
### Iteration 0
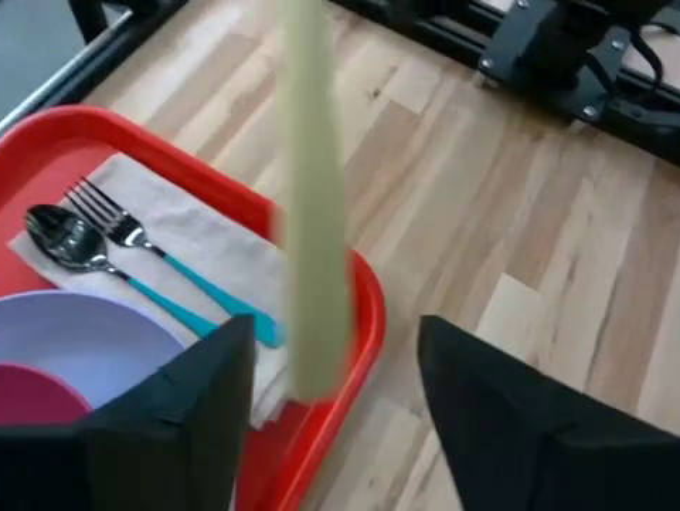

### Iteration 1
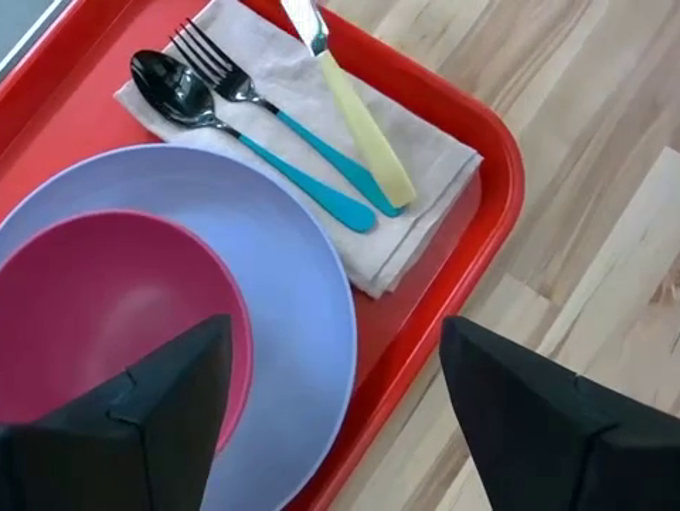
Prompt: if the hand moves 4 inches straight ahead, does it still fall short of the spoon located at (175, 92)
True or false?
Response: True

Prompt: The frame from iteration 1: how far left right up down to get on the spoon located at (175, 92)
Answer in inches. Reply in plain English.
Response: Just 4 inches to the left and 2 inches up.

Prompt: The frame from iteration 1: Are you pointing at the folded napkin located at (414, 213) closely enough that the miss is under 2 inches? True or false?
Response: False

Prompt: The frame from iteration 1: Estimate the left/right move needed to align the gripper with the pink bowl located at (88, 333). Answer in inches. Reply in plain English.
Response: Close to 6 inches to the left.

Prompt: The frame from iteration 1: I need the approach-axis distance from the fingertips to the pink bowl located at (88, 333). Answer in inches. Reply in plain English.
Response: The pink bowl located at (88, 333): 6 inches.

